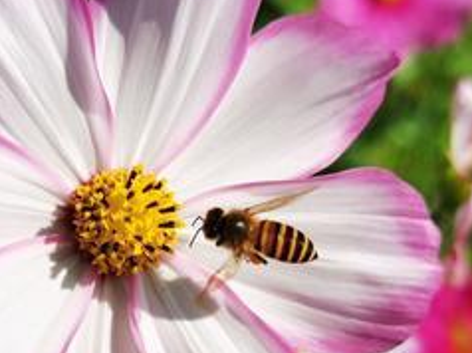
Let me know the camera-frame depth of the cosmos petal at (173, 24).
About 193 mm.
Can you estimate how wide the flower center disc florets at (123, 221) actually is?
About 14 mm.
